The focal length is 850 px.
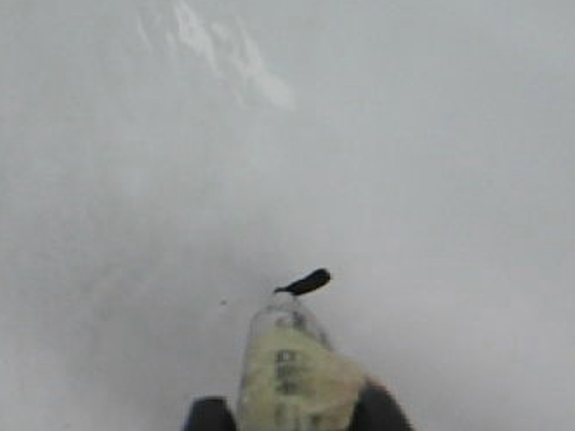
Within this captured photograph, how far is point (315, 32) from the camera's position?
190 mm

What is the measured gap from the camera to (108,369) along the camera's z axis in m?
0.220

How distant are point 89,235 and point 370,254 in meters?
0.078

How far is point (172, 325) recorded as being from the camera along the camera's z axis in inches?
8.28

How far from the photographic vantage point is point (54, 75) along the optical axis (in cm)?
22.5

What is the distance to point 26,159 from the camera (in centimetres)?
23.0

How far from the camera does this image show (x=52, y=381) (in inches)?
9.00

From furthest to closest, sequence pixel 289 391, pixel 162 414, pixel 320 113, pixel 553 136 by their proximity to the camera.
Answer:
1. pixel 162 414
2. pixel 320 113
3. pixel 553 136
4. pixel 289 391

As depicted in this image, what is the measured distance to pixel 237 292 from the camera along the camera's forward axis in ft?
0.662

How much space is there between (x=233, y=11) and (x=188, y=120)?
28 millimetres

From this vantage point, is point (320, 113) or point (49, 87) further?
point (49, 87)

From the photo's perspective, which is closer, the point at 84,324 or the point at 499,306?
the point at 499,306

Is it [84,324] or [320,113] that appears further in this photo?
[84,324]

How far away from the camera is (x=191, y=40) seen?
205 mm

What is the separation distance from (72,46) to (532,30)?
11.7 cm

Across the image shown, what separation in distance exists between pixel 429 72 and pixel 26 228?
0.118 metres

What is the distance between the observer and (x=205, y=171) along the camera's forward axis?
0.672 feet

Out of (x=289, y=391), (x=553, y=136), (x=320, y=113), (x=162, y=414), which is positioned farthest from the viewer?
(x=162, y=414)

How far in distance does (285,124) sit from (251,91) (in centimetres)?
1.2

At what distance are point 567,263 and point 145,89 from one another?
0.358ft

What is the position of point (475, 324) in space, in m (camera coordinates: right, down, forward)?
(0.039, 0.023, 0.175)

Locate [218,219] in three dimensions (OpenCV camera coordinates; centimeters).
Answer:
(-1.7, 0.1, 20.4)

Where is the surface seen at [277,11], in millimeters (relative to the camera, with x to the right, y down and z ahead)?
(-2, -46, 195)
